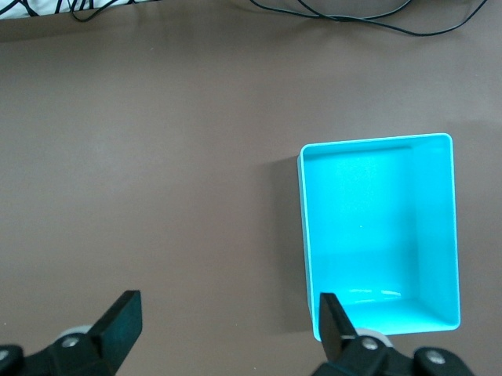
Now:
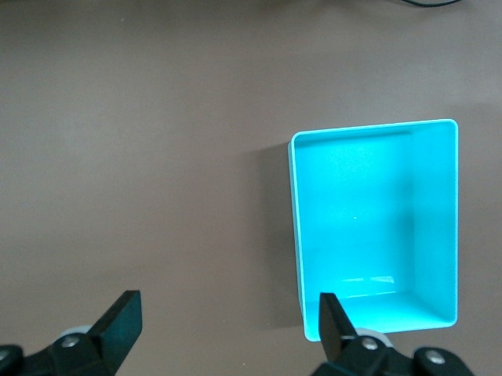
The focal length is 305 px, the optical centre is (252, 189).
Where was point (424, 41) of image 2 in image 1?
[420, 65]
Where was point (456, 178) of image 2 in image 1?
[452, 186]
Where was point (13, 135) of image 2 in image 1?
[51, 148]
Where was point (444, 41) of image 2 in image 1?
[438, 65]
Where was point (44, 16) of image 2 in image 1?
[85, 47]
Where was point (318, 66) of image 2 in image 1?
[325, 87]
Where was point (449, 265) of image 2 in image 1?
[451, 269]
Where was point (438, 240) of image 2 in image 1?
[439, 246]
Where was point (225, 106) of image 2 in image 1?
[240, 123]
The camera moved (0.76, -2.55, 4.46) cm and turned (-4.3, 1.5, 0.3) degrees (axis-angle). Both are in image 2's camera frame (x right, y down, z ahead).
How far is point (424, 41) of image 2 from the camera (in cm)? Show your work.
Match in image 1: (420, 65)
Lens distortion: small
Corrected for the turn = (420, 65) rotated by (4.3, -1.5, -0.3) degrees = (415, 39)
Disparity in x = 415 − 424 = -9 px, too small to triangulate
Depth ≈ 51.3 cm
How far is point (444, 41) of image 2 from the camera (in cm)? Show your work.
Match in image 1: (438, 65)
Lens distortion: small
Corrected for the turn = (438, 65) rotated by (4.3, -1.5, -0.3) degrees = (433, 39)
Disparity in x = 433 − 444 = -11 px
Pixels from centre = 433 − 252 = 181 px
Depth = (focal length × move right − pixels from centre × move ahead) ÷ disparity = (305 × 0.76 − 181 × 4.46) ÷ (-11) = (231.8 − 807.26) ÷ (-11) = -575.46 ÷ (-11) = 52.3 cm
